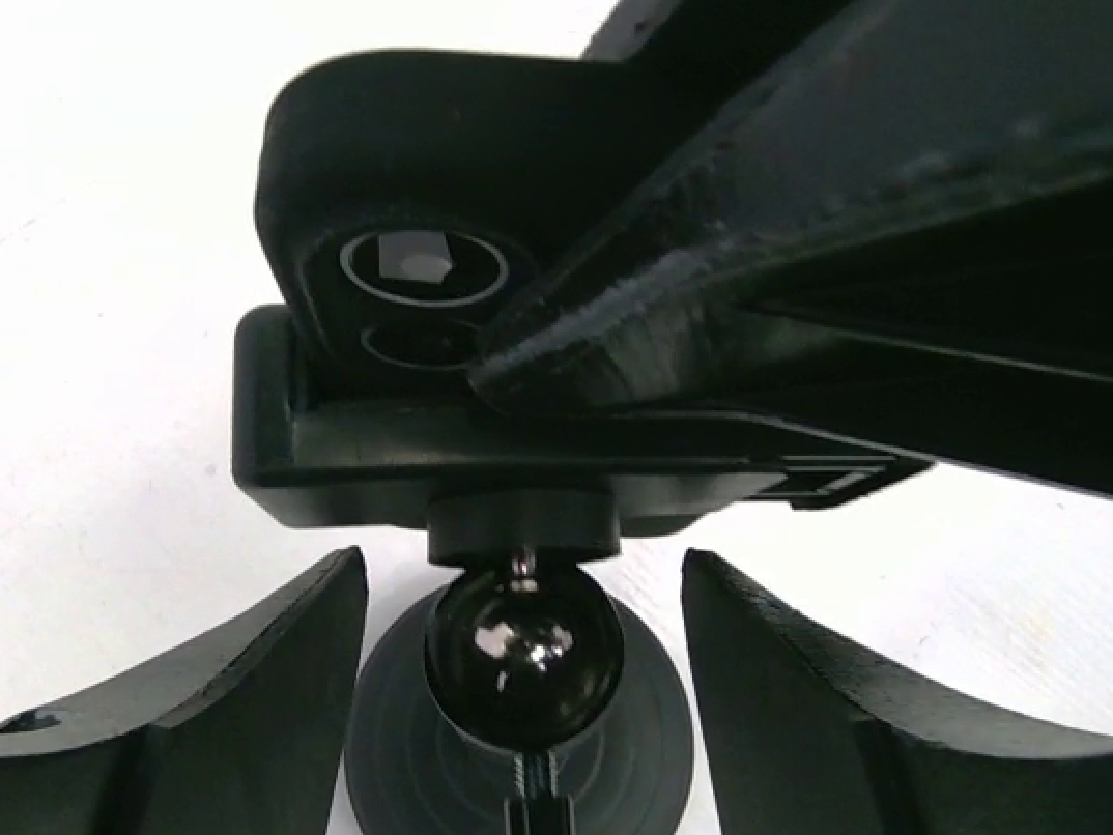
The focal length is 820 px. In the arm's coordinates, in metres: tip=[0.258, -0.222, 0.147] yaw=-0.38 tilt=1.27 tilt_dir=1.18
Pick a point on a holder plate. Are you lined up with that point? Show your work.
Holder plate: pixel (548, 465)
Where the gripper would land, going straight down: (522, 568)
Offset right in the image ≈ 0.001 m
Offset up in the image ≈ -0.001 m
Image right, in the arm's axes = (cos(yaw), sin(yaw)) = (cos(-0.38), sin(-0.38)) = (0.929, -0.371)
Image up, in the arm's axes = (-sin(yaw), cos(yaw)) = (0.371, 0.929)
Move = offset right × image right + offset up × image up = 0.001 × (0.929, -0.371) + (-0.001) × (0.371, 0.929) = (0.001, -0.001) m
New position = tip + move = (0.258, -0.222) + (0.001, -0.001) = (0.259, -0.223) m
Distance to move = √(0.001² + (-0.001)²) = 0.001 m
Lined up (within 0.02 m)? 0.001 < 0.02, so yes
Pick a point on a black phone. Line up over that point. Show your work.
Black phone: pixel (407, 173)
Where the gripper would land, going straight down: (522, 568)
Offset right in the image ≈ -0.013 m
Offset up in the image ≈ 0.009 m
Image right, in the arm's axes = (cos(yaw), sin(yaw)) = (cos(-0.38), sin(-0.38)) = (0.929, -0.371)
Image up, in the arm's axes = (-sin(yaw), cos(yaw)) = (0.371, 0.929)
Move = offset right × image right + offset up × image up = -0.013 × (0.929, -0.371) + 0.009 × (0.371, 0.929) = (-0.009, 0.013) m
New position = tip + move = (0.258, -0.222) + (-0.009, 0.013) = (0.249, -0.209) m
Distance to move = √((-0.009)² + 0.013²) = 0.016 m
Lined up before the move (within 0.02 m)? 0.016 < 0.02, so yes
